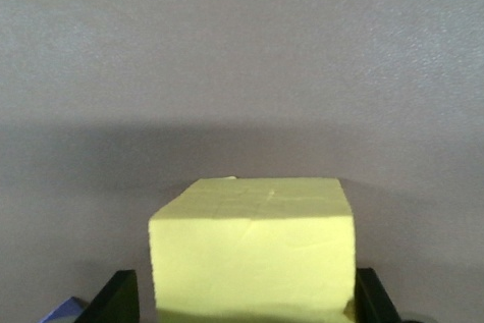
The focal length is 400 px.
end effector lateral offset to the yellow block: 0.5 centimetres to the right
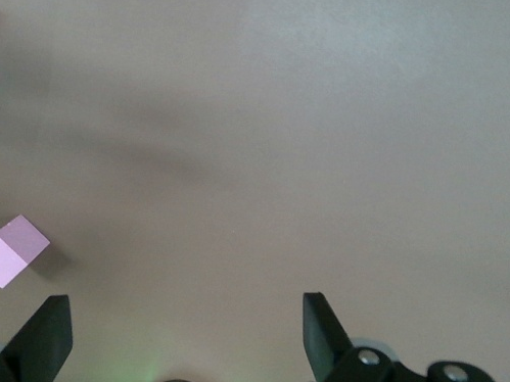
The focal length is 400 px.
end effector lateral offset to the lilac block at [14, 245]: 25.0 centimetres to the left
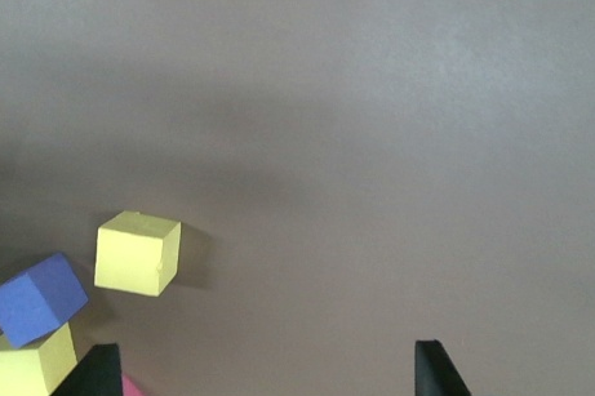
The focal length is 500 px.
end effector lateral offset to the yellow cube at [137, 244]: 13.9 centimetres to the left
